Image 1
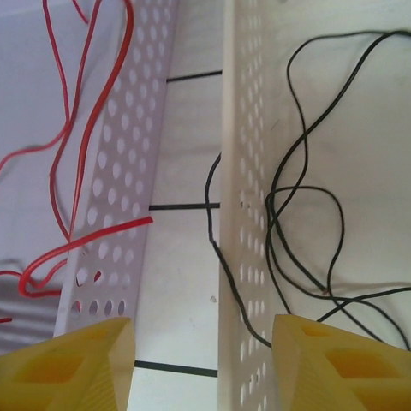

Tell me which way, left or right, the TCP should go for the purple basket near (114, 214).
Left.
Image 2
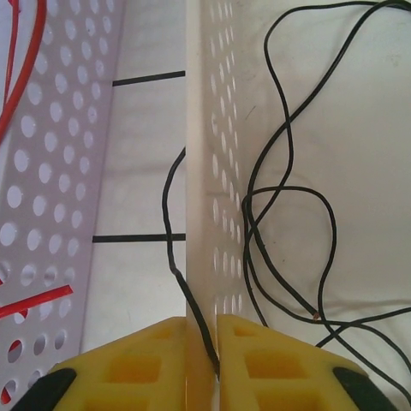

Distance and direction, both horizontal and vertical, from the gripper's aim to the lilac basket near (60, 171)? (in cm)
6.5cm left; 1.9cm up.
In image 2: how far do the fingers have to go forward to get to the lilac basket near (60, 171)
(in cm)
7.8cm.
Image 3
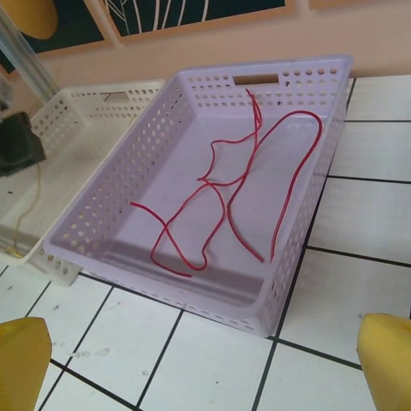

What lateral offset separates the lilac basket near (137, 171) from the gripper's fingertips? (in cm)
8.3cm left.
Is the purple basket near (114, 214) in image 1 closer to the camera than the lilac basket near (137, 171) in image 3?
Yes.
